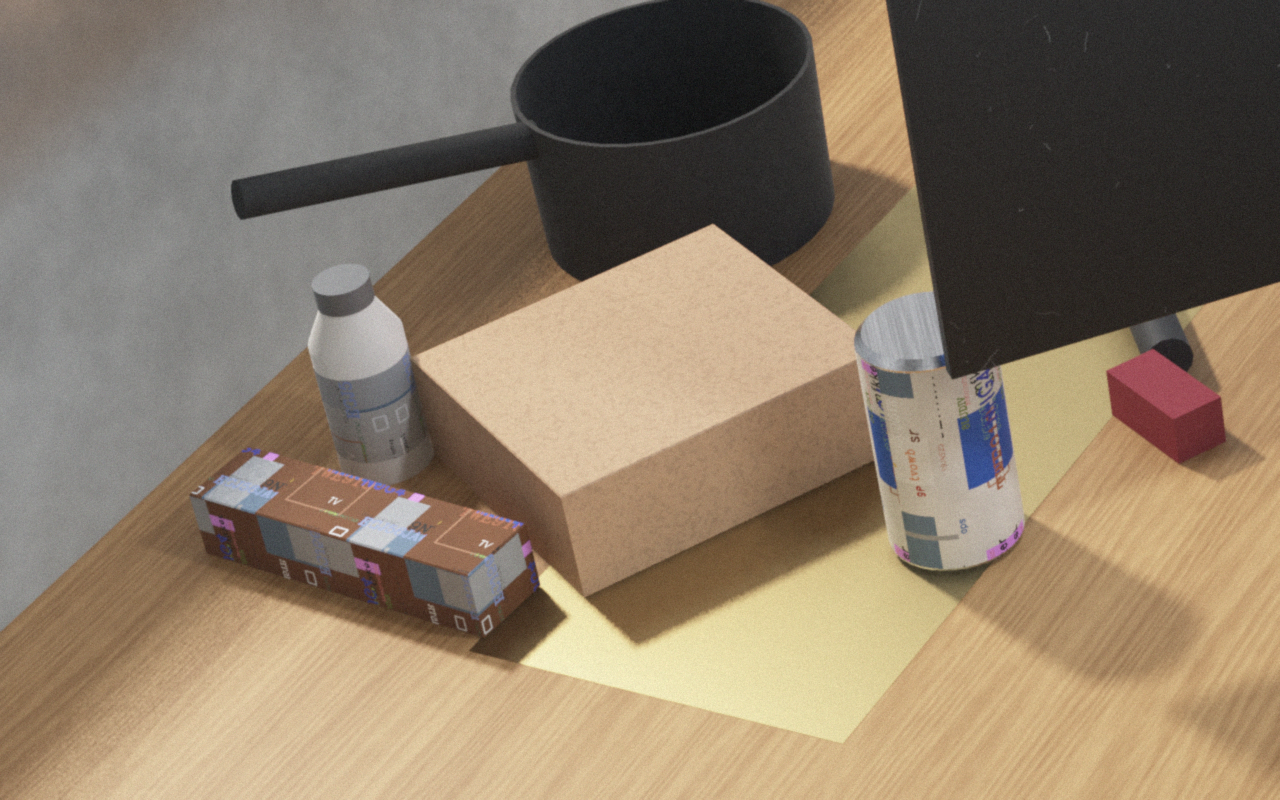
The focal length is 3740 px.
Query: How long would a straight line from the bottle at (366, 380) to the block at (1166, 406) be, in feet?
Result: ~1.3 ft
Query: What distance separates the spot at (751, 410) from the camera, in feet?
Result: ~6.0 ft
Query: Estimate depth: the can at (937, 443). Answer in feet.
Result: ~5.7 ft
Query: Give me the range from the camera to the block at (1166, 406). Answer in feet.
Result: ~6.0 ft
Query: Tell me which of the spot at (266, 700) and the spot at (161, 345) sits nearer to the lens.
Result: the spot at (266, 700)
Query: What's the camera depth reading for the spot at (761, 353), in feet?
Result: ~6.1 ft
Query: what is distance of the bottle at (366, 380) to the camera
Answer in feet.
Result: ~6.2 ft
